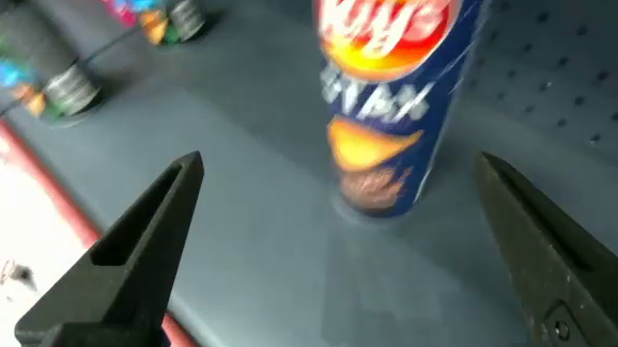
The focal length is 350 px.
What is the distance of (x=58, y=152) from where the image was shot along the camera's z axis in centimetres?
32.0

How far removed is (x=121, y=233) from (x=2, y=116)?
383 millimetres

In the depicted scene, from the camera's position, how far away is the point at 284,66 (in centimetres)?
36.4

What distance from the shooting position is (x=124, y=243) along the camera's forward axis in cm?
8.4

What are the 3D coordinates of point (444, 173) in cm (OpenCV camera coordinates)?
(10.7, 0.0, 27.7)

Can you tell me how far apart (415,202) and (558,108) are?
136 mm

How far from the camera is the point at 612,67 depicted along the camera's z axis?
0.770 ft

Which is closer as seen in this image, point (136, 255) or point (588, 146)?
point (136, 255)

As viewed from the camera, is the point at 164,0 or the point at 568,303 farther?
the point at 164,0

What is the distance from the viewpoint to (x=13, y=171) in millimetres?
319

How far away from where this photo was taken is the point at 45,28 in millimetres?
279

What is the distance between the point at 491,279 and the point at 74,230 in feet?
1.025

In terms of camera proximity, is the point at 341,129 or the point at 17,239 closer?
the point at 341,129

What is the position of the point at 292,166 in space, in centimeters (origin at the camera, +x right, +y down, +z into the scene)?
(-1.4, -0.6, 29.3)

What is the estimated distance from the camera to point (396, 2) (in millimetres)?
113

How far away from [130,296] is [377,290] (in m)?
0.185

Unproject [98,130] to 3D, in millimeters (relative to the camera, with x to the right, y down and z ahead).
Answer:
(-197, -40, 331)

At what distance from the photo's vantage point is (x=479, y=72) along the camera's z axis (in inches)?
11.82

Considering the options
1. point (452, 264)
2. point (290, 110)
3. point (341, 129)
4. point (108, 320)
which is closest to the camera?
point (108, 320)

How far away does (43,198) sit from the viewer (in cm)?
30.0

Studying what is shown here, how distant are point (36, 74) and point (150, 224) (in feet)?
0.943

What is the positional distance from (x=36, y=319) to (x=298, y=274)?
0.185 metres

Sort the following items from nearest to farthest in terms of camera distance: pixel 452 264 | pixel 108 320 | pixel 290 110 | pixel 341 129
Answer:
pixel 108 320, pixel 341 129, pixel 452 264, pixel 290 110
